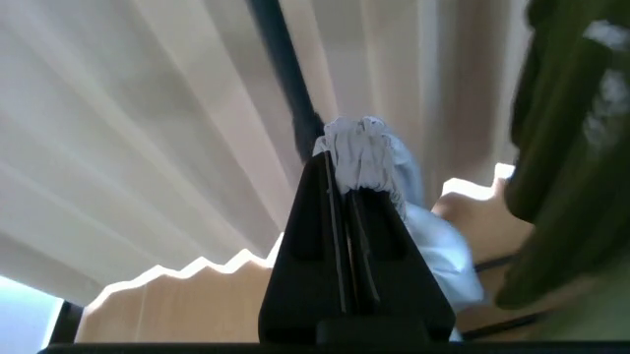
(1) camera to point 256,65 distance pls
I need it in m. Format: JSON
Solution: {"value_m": 0.551}
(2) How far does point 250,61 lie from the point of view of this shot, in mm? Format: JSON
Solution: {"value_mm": 543}
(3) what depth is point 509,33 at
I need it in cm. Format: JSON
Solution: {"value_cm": 59.5}
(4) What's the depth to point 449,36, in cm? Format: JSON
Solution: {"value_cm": 59.3}
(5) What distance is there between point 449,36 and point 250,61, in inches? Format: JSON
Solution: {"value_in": 14.5}
